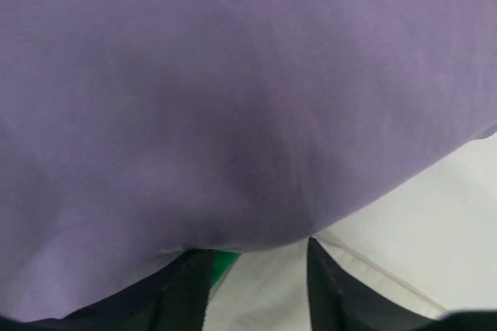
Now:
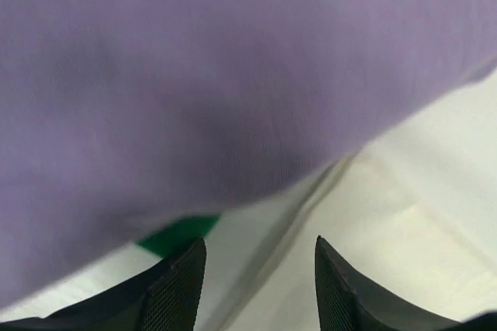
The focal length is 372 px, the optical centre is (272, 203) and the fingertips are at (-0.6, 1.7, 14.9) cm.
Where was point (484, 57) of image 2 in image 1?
[487, 123]
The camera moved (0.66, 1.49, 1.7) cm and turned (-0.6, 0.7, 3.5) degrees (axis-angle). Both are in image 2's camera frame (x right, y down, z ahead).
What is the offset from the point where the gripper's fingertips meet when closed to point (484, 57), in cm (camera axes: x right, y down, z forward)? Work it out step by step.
Match in image 1: (487, 123)
Lens distortion: small
Corrected for the turn = (487, 123) rotated by (0.6, -0.7, -3.5) degrees = (476, 107)
Disparity in y = 107 - 57 = 50 px
Pixels from centre = 107 - 203 = -96 px
Depth = (focal length × move down - pixels from centre × move ahead) / disparity = (372 × 1.49 - (-96) × 1.7) / 50 = (554.28 - (-163.2)) / 50 = 717.48 / 50 = 14.3 cm
Right of the camera ≈ 8.3 cm
Down from the camera ≈ -5.7 cm
From the fingertips = (right, down, depth) - fingertips = (8.3, -5.7, 14.3) - (-0.6, 1.7, 14.9) = (8.9, -7.4, -0.6) cm
If I closed now, would that point be between the fingertips? no
